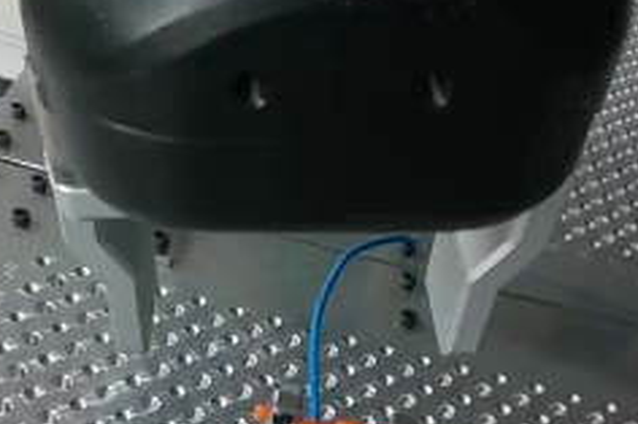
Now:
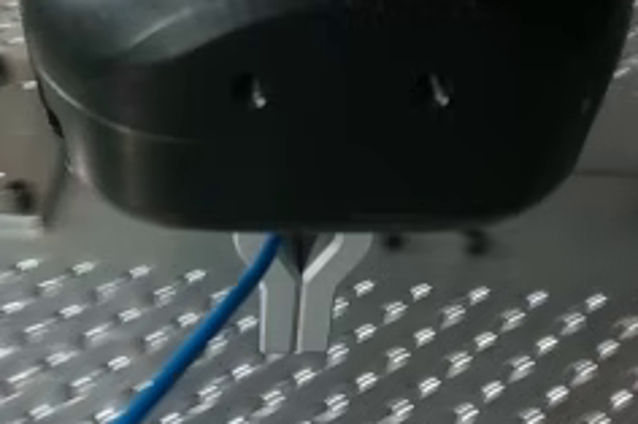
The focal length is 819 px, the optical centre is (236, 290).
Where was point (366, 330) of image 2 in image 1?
[391, 379]
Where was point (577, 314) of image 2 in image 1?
[526, 395]
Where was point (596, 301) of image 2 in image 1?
[540, 388]
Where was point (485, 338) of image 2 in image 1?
[467, 398]
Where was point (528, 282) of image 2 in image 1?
[494, 367]
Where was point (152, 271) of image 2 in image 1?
[249, 311]
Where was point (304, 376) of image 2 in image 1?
[349, 401]
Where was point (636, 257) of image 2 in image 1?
[569, 365]
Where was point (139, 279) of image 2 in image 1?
[240, 315]
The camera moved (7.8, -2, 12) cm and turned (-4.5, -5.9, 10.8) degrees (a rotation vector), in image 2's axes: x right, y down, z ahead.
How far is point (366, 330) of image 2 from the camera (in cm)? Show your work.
Match in image 1: (391, 379)
Lens distortion: small
With the camera's turn undone = (391, 379) rotated by (4.5, 5.9, -10.8) degrees = (487, 277)
Disparity in x = 487 - 366 = 121 px
Pixels from centre = 487 - 236 = 251 px
Depth = (focal length * move right - pixels from centre * move ahead) / disparity = (819 * 7.8 - 251 * 12) / 121 = (6388.2 - 3012) / 121 = 3376.2 / 121 = 27.9 cm
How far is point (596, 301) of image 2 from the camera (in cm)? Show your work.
Match in image 1: (540, 388)
Lens distortion: small
With the camera's turn undone = (540, 388) rotated by (4.5, 5.9, -10.8) degrees = (646, 257)
Disparity in x = 646 - 596 = 50 px
Pixels from centre = 646 - 236 = 410 px
Depth = (focal length * move right - pixels from centre * move ahead) / disparity = (819 * 7.8 - 410 * 12) / 50 = (6388.2 - 4920) / 50 = 1468.2 / 50 = 29.4 cm
